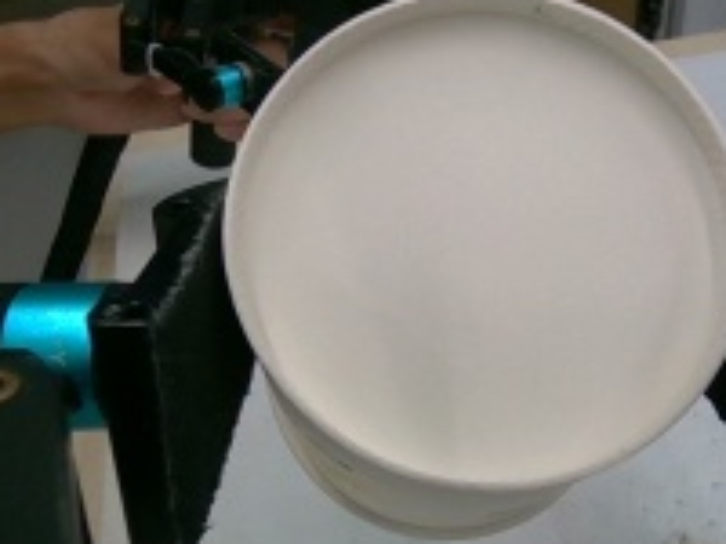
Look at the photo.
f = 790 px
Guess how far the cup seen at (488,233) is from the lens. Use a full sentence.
The scene depth at the cup seen at (488,233) is 94 mm.
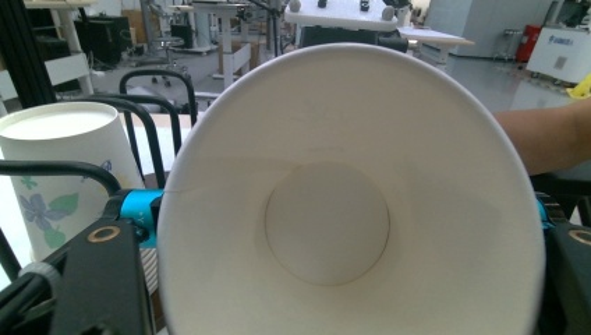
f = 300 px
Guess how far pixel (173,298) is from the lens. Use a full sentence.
The scene depth at pixel (173,298) is 69 mm.
